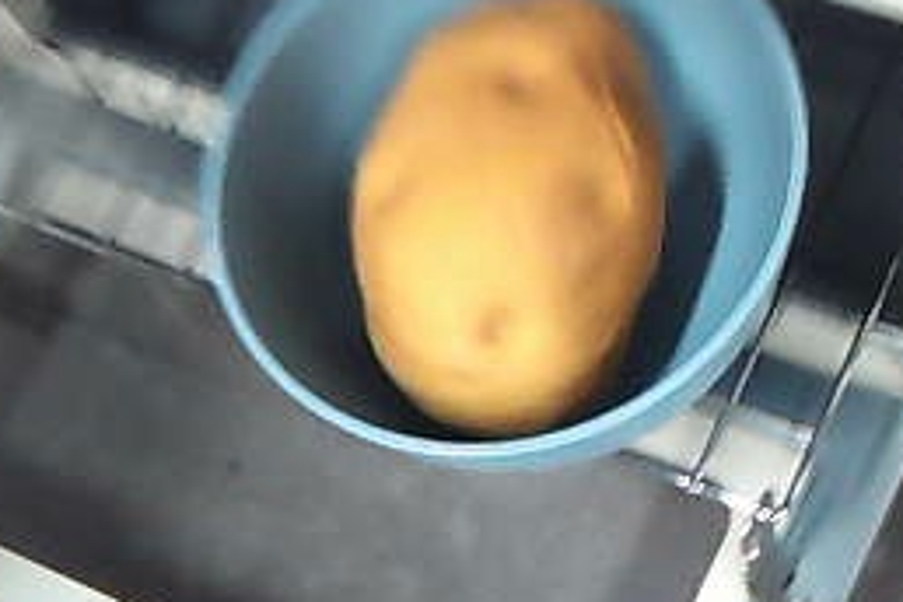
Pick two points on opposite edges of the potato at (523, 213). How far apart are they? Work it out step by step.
Real span ≈ 6.2 cm
Edge pixels: (351, 213), (663, 213)
Apparent span = 663 − 351 = 312 px
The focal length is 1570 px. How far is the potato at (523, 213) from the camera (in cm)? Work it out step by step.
Depth = focal length × real span ÷ apparent span = 1570 × 6.2 ÷ 312 = 31.2 cm
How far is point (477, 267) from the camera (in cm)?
29.9
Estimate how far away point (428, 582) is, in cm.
43.0
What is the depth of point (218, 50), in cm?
40.2
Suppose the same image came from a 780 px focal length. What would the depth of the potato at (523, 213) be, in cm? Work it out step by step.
Depth = focal length × real span ÷ apparent span = 780 × 6.2 ÷ 312 = 15.5 cm
